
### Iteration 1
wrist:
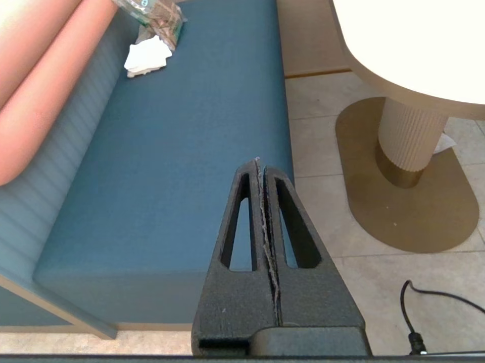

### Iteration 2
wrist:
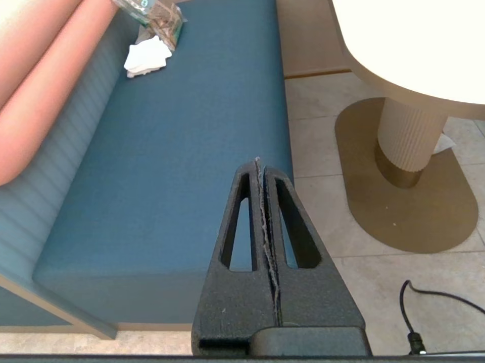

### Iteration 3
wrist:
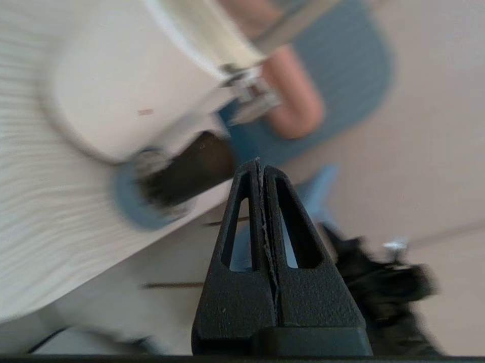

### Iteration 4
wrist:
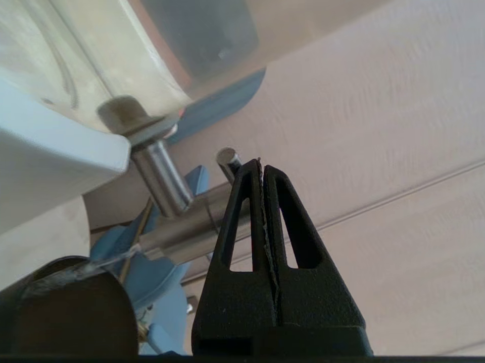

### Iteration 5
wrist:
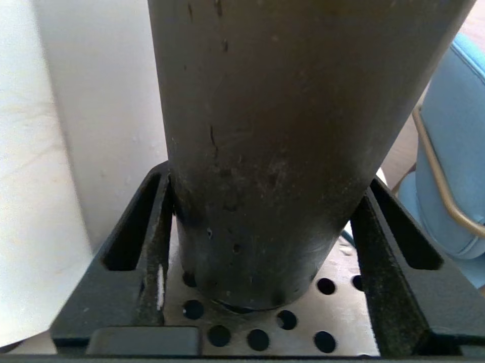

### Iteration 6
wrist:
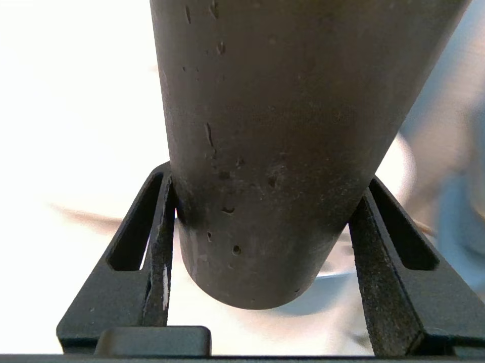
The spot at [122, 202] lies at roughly 10.8in from the camera.
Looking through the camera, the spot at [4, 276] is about 9.3in away.
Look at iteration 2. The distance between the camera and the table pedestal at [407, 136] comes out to 38.5in.
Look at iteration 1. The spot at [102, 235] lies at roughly 26.6in from the camera.
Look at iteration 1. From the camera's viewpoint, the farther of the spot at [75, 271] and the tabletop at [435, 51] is the spot at [75, 271].
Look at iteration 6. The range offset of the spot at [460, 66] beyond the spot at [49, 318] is 31.7in.
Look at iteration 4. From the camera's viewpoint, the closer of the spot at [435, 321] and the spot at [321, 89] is the spot at [321, 89].
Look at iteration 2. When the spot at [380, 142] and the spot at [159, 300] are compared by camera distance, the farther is the spot at [380, 142].
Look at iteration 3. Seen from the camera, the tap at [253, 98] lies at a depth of 17.0in.
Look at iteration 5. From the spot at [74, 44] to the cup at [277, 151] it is 3.4in.
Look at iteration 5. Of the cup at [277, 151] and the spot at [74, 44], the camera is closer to the cup at [277, 151].
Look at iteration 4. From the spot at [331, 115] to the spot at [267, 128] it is 8.6in.
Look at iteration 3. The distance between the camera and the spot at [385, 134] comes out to 50.9in.
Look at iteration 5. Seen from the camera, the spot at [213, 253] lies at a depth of 3.5in.
